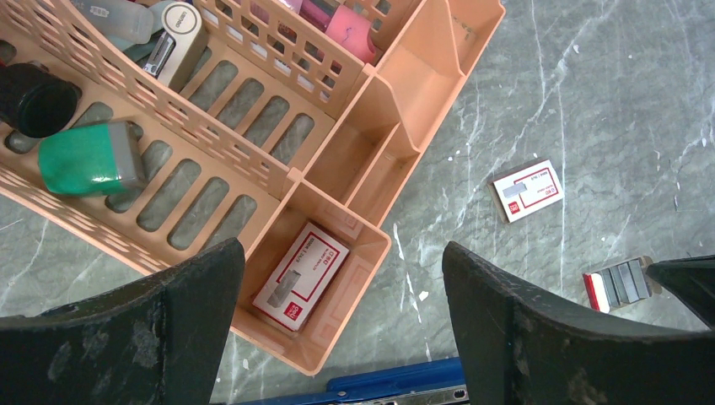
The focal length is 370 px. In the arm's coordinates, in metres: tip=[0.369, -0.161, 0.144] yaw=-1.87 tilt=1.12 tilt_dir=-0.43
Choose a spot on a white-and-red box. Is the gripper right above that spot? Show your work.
White-and-red box: at (287, 299)
Going straight down, the gripper lands at: (304, 262)
Offset right in the picture: about -0.011 m
Offset up in the picture: about -0.025 m
Picture right, in the arm's axes = (cos(yaw), sin(yaw)) = (cos(-1.87), sin(-1.87)) = (-0.295, -0.956)
Picture up, in the arm's axes = (-sin(yaw), cos(yaw)) = (0.956, -0.295)
Move = offset right * picture right + offset up * picture up = -0.011 * (-0.295, -0.956) + (-0.025) * (0.956, -0.295) = (-0.021, 0.018) m
Goal = tip + move = (0.369, -0.161) + (-0.021, 0.018) = (0.348, -0.143) m
Length of the move = sqrt((-0.021)^2 + 0.018^2) = 0.028 m
Lined up (within 0.02 m)? 0.028 >= 0.02, so no
